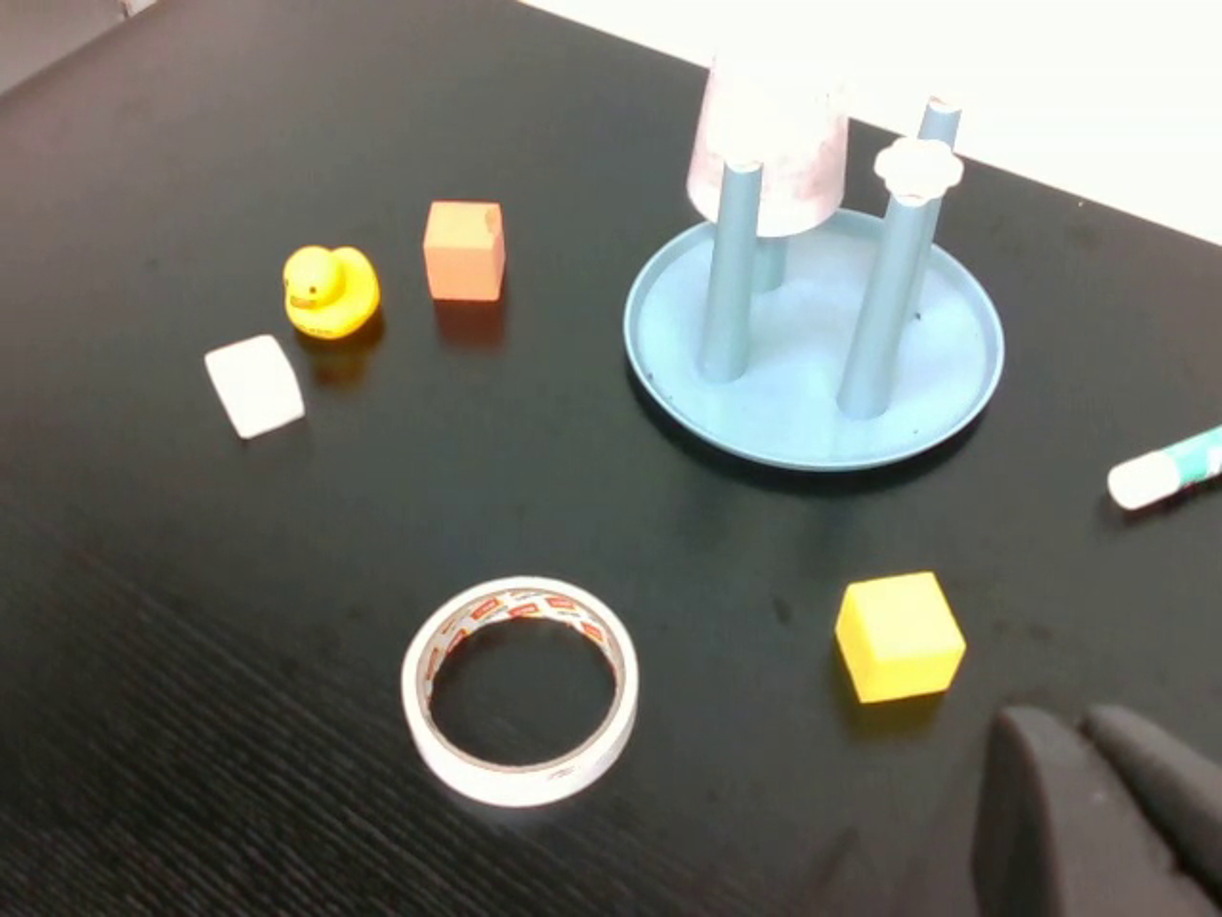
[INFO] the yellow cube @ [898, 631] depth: 44 cm
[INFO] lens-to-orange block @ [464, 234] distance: 62 cm
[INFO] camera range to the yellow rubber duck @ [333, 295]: 60 cm
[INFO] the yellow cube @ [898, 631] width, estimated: 5 cm
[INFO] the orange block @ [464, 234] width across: 4 cm
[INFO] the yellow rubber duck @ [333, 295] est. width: 5 cm
